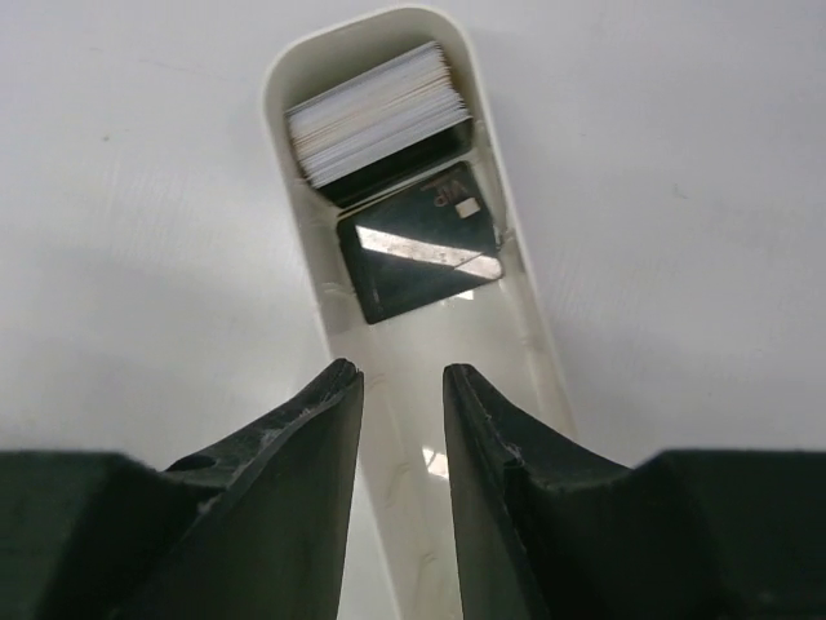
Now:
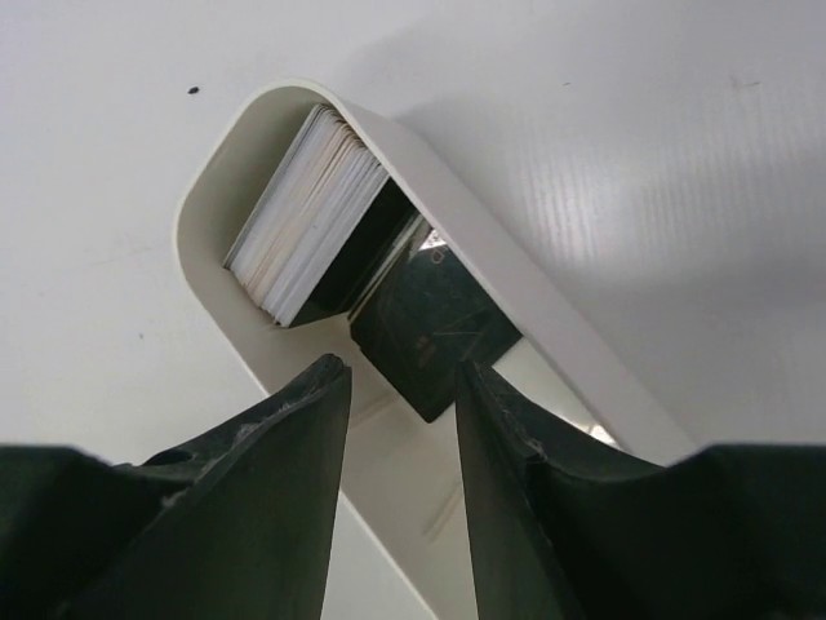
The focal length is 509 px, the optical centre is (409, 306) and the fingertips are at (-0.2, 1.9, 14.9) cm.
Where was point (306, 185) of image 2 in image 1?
[393, 91]
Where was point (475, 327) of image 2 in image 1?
[442, 265]
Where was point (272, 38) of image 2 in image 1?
out of view
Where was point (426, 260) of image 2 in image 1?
[430, 200]
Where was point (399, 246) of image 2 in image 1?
[418, 177]
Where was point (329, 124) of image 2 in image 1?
[435, 60]
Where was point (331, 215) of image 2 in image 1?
[401, 123]
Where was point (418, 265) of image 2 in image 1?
[422, 200]
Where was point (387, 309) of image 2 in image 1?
[379, 222]
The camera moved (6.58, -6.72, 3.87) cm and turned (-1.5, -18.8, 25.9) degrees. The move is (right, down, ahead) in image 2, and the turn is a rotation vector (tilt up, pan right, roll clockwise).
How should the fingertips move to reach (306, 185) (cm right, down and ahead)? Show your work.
Match in image 1: (393, 91)
Lens distortion: small
Corrected for the turn = (393, 91) rotated by (1.5, 18.8, -25.9) degrees = (459, 64)
Parallax in x = 459 - 306 = 153 px
Pixels from centre = 459 - 409 = 50 px
Depth = (focal length * move right - pixels from centre * move ahead) / parallax = (509 * 6.58 - 50 * 3.87) / 153 = (3349.22 - 193.5) / 153 = 3155.72 / 153 = 20.6 cm
Right of the camera = (x - centre x) * depth / focal length = (306 - 409) * 20.6 / 509 = -4.2 cm
Down from the camera = (y - centre y) * depth / focal length = (185 - 306) * 20.6 / 509 = -4.9 cm
From the fingertips = (right, down, depth) - fingertips = (-4.2, -4.9, 20.6) - (-0.2, 1.9, 14.9) = (-4.0, -6.8, 5.7) cm
Is that point where the fingertips would close? no
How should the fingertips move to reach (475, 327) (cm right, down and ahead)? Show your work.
Match in image 1: (442, 265)
Lens distortion: small
Corrected for the turn = (442, 265) rotated by (1.5, 18.8, -25.9) degrees = (587, 198)
Parallax in y = 198 - 327 = -129 px
Pixels from centre = 198 - 306 = -108 px
Depth = (focal length * move down - pixels from centre * move ahead) / parallax = (509 * (-6.72) - (-108) * 3.87) / (-129) = (-3420.48 - (-417.96)) / (-129) = -3002.52 / (-129) = 23.3 cm
Right of the camera = (x - centre x) * depth / focal length = (475 - 409) * 23.3 / 509 = 3.0 cm
Down from the camera = (y - centre y) * depth / focal length = (327 - 306) * 23.3 / 509 = 1.0 cm
From the fingertips = (right, down, depth) - fingertips = (3.0, 1.0, 23.3) - (-0.2, 1.9, 14.9) = (3.2, -0.9, 8.4) cm
Is that point where the fingertips would close? no
